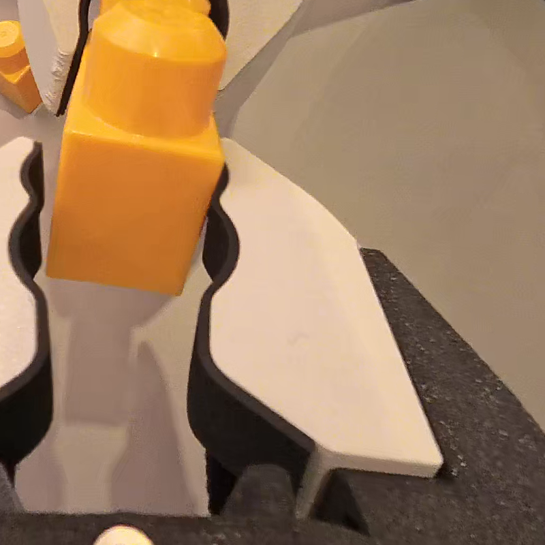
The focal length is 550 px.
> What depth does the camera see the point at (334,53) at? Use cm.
Roughly 36.8 cm.
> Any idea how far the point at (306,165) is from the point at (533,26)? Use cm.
approx 18.2 cm
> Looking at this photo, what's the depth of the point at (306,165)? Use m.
About 0.349 m from the camera.
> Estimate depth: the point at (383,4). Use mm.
I'd say 382 mm.
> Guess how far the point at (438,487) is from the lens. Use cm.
It's about 7.2 cm away.
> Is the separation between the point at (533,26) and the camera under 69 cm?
yes
